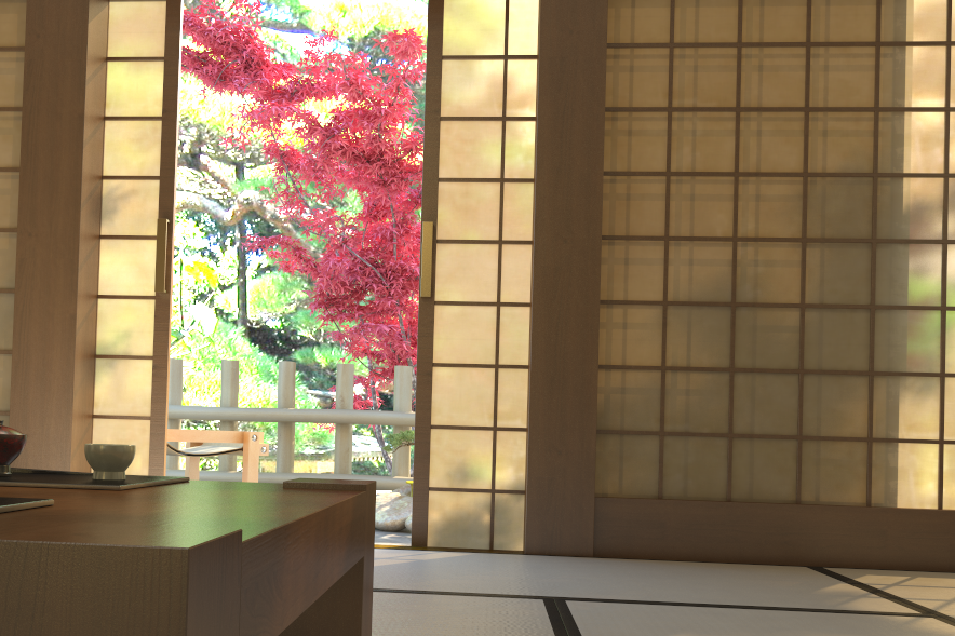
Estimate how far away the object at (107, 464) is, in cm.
143.8
